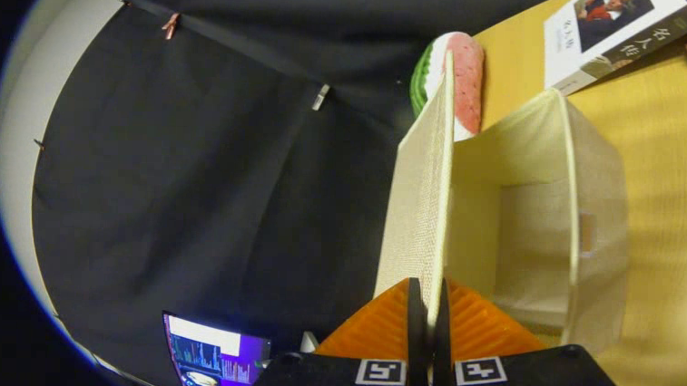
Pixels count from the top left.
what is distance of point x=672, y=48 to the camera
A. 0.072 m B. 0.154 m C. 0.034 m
B.
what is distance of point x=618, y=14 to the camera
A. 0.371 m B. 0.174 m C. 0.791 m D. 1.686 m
B.
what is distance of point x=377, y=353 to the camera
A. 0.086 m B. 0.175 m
A.
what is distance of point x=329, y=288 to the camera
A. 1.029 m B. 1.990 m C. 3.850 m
A.
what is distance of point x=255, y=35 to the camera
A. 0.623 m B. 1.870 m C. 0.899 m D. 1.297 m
C.
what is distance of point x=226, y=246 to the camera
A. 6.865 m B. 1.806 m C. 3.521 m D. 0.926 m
D.
